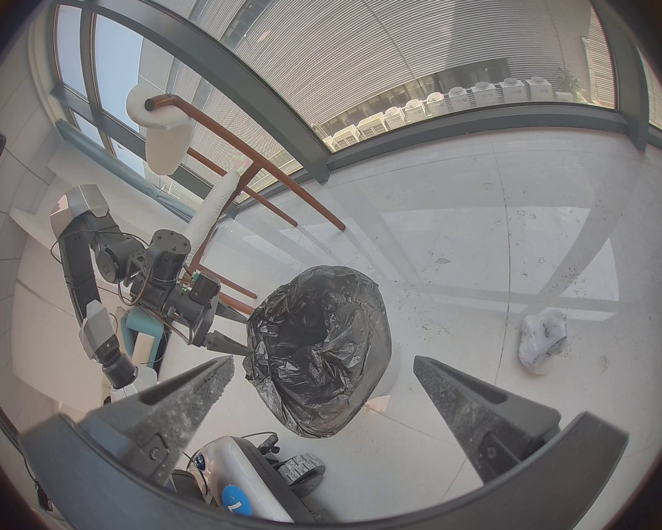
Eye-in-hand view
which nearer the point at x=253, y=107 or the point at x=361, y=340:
the point at x=361, y=340
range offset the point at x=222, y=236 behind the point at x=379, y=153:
121.0 centimetres
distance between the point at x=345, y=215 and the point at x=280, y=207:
64.4 centimetres
